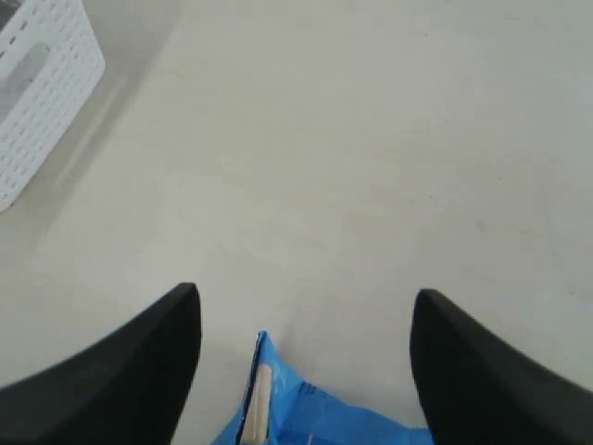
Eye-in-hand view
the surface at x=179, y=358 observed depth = 10.2 cm.
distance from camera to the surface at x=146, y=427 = 8.5 cm.
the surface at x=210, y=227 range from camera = 27.9 cm.
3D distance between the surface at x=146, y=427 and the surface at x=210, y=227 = 19.7 cm.
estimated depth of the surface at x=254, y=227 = 28.0 cm.
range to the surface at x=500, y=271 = 28.0 cm.
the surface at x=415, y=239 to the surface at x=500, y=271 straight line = 5.4 cm.
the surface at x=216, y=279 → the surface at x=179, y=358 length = 16.9 cm.
